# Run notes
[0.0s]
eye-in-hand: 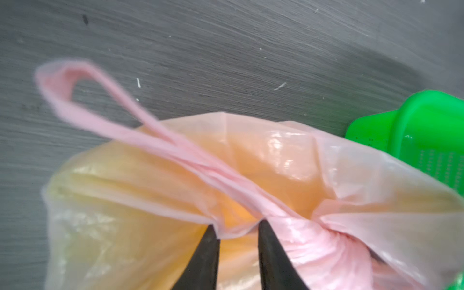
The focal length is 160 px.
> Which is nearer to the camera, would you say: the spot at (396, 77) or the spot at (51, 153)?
spot at (51, 153)
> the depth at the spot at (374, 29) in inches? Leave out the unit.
11.3
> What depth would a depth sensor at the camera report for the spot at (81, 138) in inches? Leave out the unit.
6.9
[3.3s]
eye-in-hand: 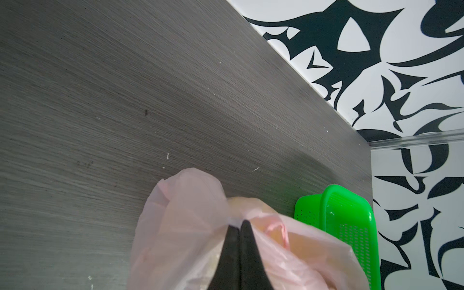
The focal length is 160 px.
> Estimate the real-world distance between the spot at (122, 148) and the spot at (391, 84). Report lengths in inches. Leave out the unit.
29.7
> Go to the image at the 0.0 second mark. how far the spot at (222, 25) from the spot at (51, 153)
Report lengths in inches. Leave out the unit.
9.2
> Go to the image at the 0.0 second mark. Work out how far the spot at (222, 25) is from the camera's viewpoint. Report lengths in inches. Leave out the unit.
8.2
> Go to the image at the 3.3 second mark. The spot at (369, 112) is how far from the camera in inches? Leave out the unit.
25.9
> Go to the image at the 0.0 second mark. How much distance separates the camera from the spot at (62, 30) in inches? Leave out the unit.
6.3
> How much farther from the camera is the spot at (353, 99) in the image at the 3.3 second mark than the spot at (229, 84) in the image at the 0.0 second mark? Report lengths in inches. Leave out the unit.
15.8
